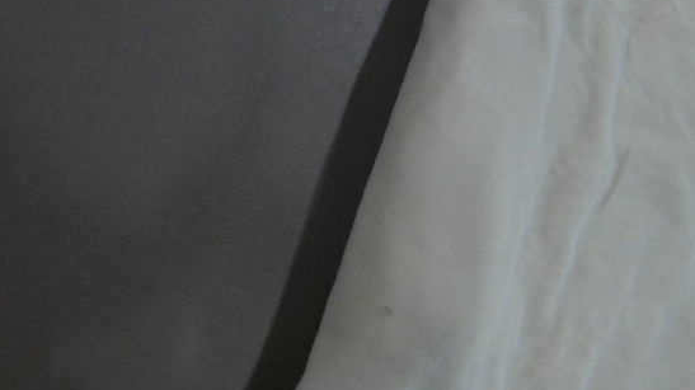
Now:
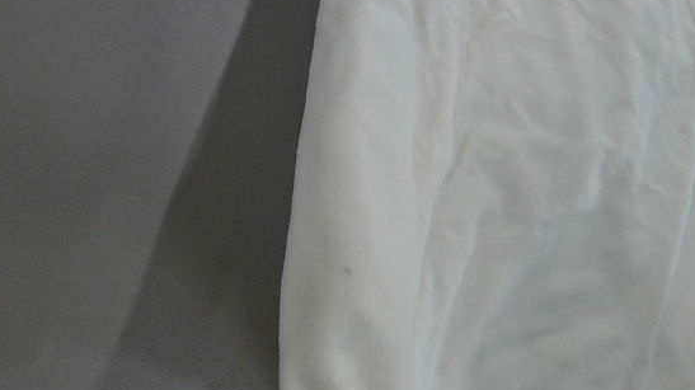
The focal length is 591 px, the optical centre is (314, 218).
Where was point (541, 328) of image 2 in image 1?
[693, 375]
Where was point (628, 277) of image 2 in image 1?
out of view
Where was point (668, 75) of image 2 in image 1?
out of view
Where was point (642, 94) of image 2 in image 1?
out of view
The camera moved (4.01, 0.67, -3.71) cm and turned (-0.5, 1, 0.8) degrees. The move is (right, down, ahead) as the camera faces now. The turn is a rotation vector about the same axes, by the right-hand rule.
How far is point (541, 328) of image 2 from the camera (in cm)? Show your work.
Same point in image 1: (693, 375)
Lens distortion: small
With the camera's turn undone = (693, 375) rotated by (0.5, -1, -0.8) degrees = (680, 363)
Disparity in x = 680 - 541 = 139 px
Pixels from centre = 680 - 314 = 366 px
Depth = (focal length * move right - pixels from centre * move ahead) / disparity = (591 * 4.01 - 366 * (-3.71)) / 139 = (2369.91 - (-1357.86)) / 139 = 3727.77 / 139 = 26.8 cm
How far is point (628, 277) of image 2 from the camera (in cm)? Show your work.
Same point in image 1: out of view, so can't triangulate
Estimated depth: about 28.8 cm
